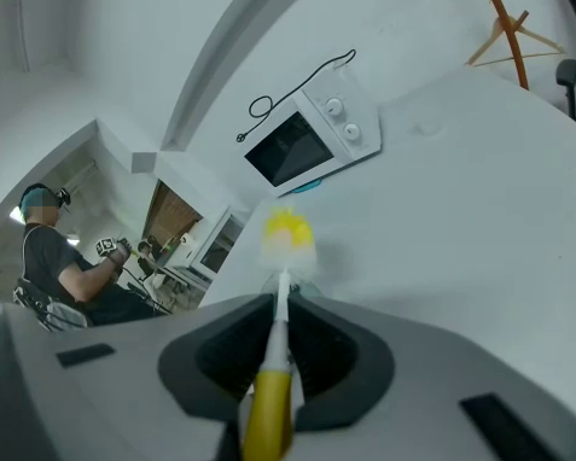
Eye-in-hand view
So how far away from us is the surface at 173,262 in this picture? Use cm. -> 142.8
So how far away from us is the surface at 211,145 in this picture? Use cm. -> 118.0
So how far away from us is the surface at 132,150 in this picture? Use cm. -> 104.6
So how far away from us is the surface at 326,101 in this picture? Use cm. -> 35.1
